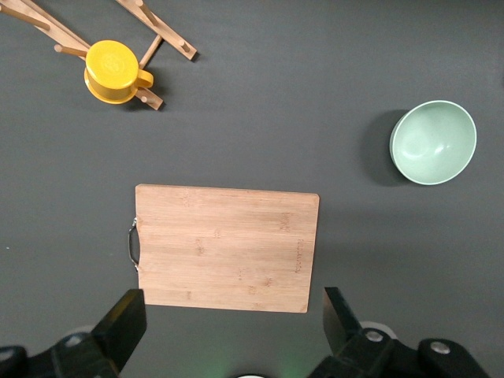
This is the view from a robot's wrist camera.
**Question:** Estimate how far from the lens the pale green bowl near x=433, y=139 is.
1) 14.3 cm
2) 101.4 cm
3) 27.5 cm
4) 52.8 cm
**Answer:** 4)

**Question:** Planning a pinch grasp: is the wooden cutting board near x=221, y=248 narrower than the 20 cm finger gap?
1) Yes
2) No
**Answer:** 2)

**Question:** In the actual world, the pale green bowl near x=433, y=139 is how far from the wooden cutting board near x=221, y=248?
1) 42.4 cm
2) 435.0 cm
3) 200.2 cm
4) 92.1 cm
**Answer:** 1)

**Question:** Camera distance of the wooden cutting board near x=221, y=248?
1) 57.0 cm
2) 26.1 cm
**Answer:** 1)

